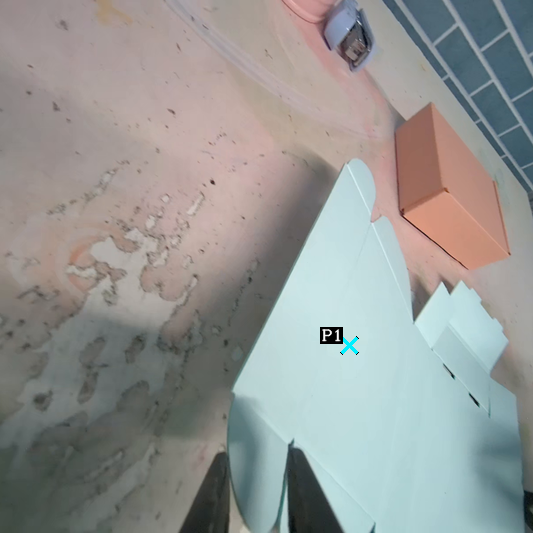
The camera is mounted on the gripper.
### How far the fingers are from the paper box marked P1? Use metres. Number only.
0.106

